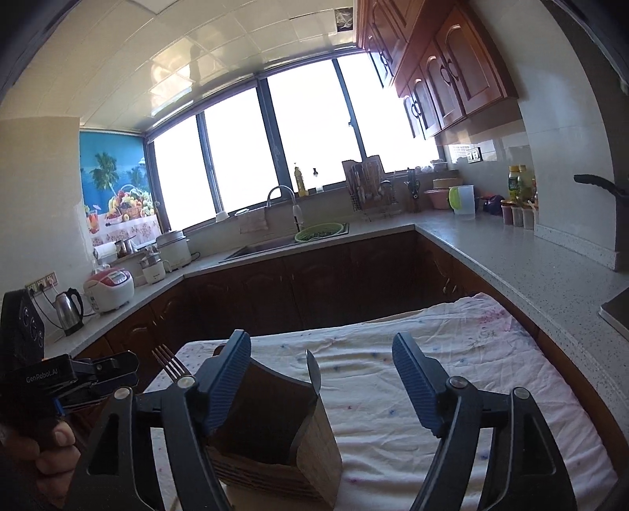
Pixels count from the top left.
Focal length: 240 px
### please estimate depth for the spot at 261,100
1.643 m

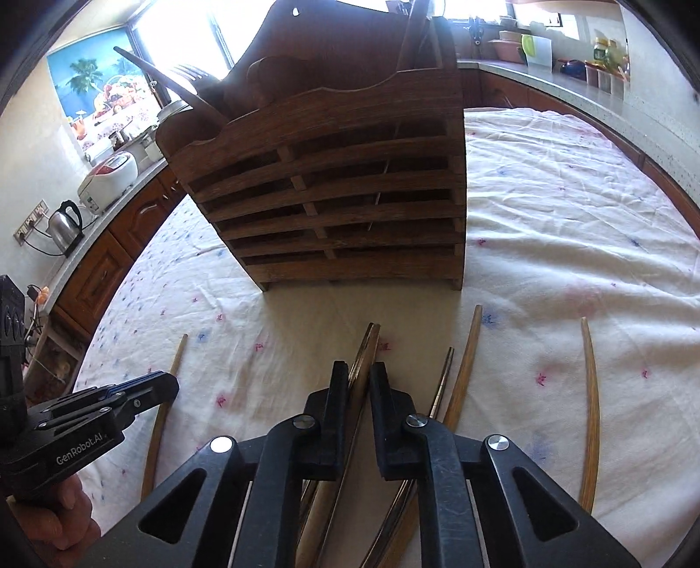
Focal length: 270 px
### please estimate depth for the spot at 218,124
0.114 m

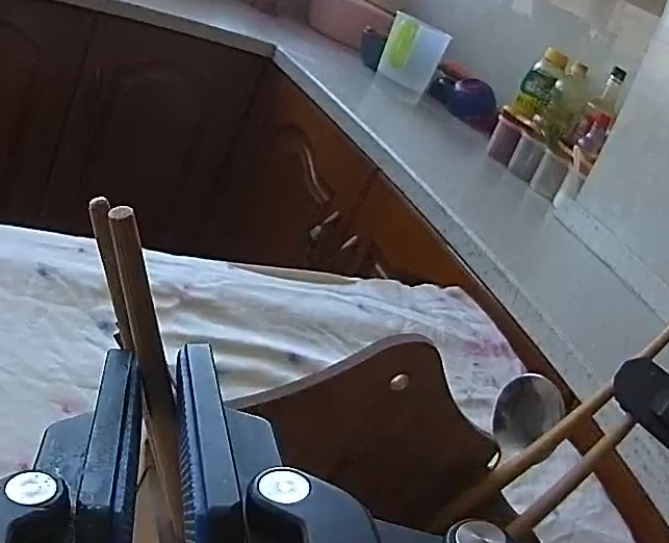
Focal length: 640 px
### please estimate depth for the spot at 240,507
0.079 m

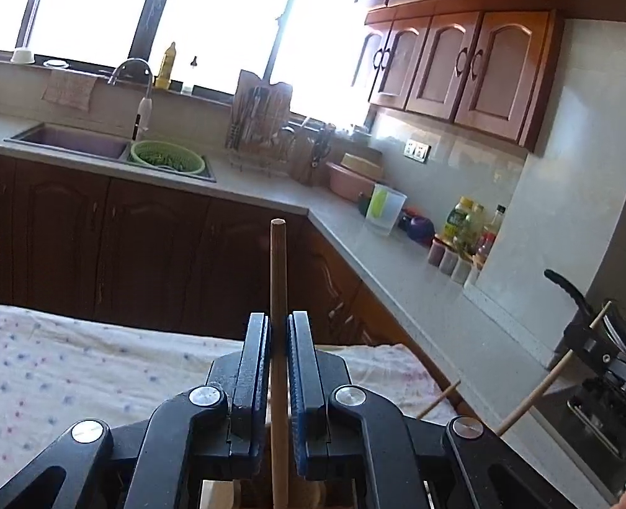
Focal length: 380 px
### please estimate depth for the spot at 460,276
1.142 m

